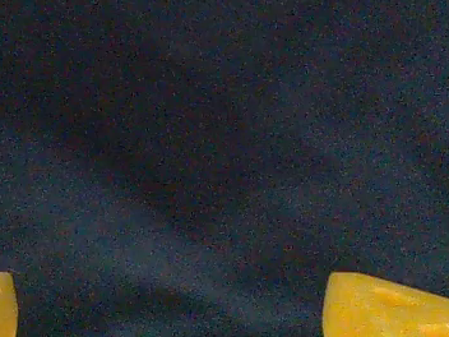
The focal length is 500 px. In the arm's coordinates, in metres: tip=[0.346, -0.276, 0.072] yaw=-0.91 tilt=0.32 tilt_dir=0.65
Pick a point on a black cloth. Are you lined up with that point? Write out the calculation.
Black cloth: at (174, 67)
Where the gripper would land: (168, 217)
Error right in the picture ≈ 0.001 m
Error up in the picture ≈ 0.042 m
Picture right, in the arm's axes = (cos(yaw), sin(yaw)) = (cos(-0.91), sin(-0.91)) = (0.614, -0.790)
Picture up, in the arm's axes = (-sin(yaw), cos(yaw)) = (0.790, 0.614)
Move = error right * picture right + error up * picture up = 0.001 * (0.614, -0.790) + 0.042 * (0.790, 0.614) = (0.034, 0.025) m
Goal = tip + move = (0.346, -0.276) + (0.034, 0.025) = (0.380, -0.251) m
Length of the move = sqrt(0.034^2 + 0.025^2) = 0.042 m
Lined up (within 0.02 m)? 0.042 >= 0.02, so no
